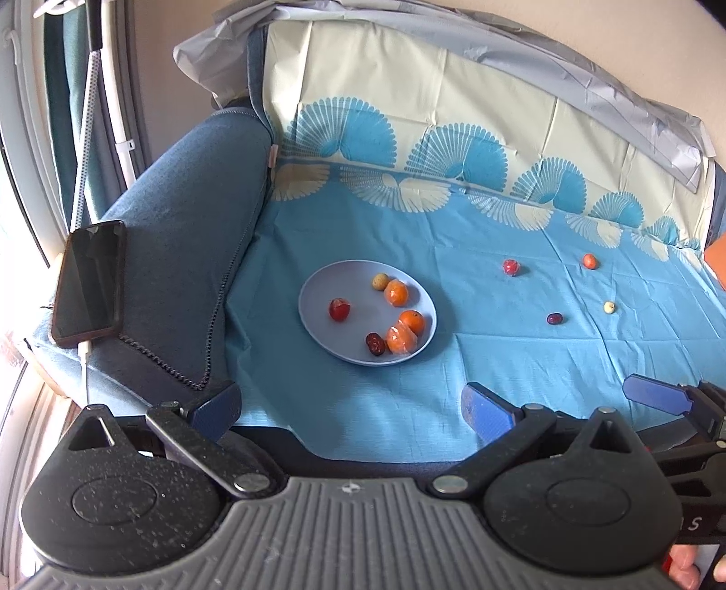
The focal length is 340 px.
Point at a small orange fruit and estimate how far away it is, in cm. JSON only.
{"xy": [589, 261], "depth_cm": 64.9}
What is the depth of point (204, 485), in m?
0.06
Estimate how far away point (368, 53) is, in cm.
59.9
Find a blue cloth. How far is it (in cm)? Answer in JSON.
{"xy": [499, 353], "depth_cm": 47.3}
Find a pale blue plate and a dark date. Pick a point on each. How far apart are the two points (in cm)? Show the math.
Pale blue plate: at (327, 333), depth ≈ 45.6 cm
Dark date: at (553, 318), depth ≈ 52.1 cm
Gap in the image plane ≈ 38.7 cm
Depth gap = 52.1 − 45.6 = 6.5 cm
Total distance = √(gap in the image plane² + depth gap²) = √(38.7² + 6.5²) = 39.2 cm
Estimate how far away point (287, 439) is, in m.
0.33
